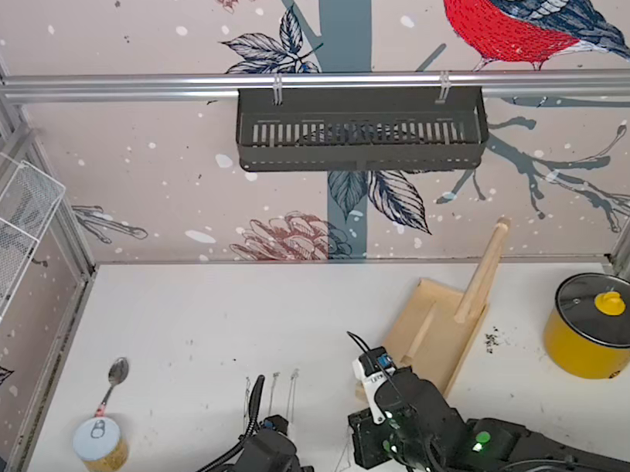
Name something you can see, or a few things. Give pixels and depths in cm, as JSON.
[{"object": "yellow pot with black lid", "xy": [599, 322], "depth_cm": 96.9}, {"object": "black hanging wire basket", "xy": [321, 128], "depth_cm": 107.6}, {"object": "metal spoon", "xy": [118, 370], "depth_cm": 103.7}]
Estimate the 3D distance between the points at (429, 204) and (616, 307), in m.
0.41
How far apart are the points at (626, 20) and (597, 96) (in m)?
0.13
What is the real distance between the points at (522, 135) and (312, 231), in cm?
45.6
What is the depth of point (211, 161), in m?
1.08
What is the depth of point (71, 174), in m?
1.09
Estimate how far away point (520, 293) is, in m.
1.19
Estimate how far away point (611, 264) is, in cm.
126.5
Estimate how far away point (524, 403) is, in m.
1.00
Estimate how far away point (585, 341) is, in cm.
95.0
